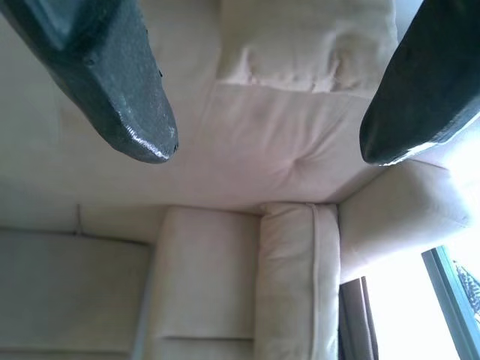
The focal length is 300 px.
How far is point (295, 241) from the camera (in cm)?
93.6
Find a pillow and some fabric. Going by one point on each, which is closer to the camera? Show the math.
Pillow: pixel (304, 45), depth ≈ 39.3 cm
Fabric: pixel (298, 256), depth ≈ 92.9 cm
Depths: 39.3 < 92.9
Closer to the camera: pillow
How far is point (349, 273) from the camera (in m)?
1.10
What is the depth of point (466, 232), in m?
0.82
